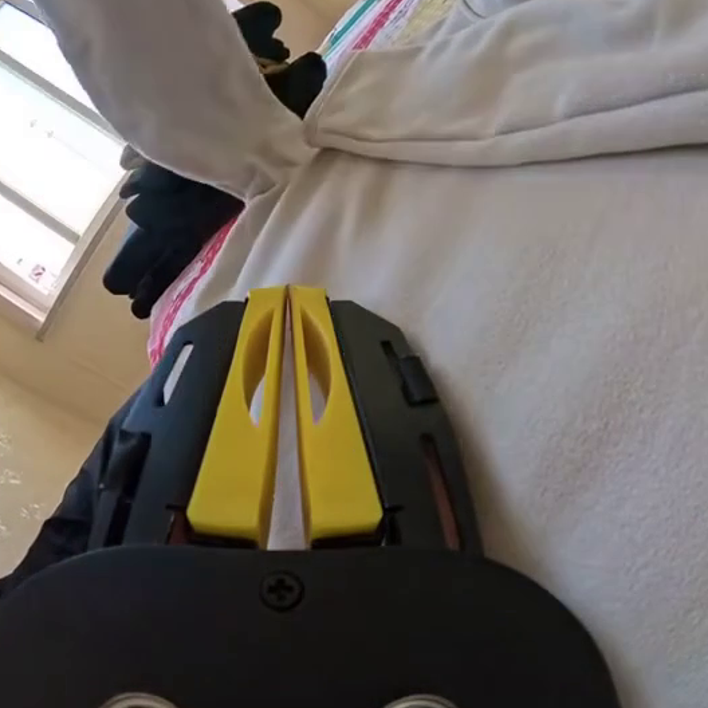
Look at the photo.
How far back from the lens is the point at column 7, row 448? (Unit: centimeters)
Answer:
About 91 centimeters.
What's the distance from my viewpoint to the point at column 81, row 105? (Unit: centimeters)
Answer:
Roughly 121 centimeters.
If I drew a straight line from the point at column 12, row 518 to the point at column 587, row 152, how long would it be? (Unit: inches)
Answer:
approx 52 inches
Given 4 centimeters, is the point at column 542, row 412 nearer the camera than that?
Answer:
No.
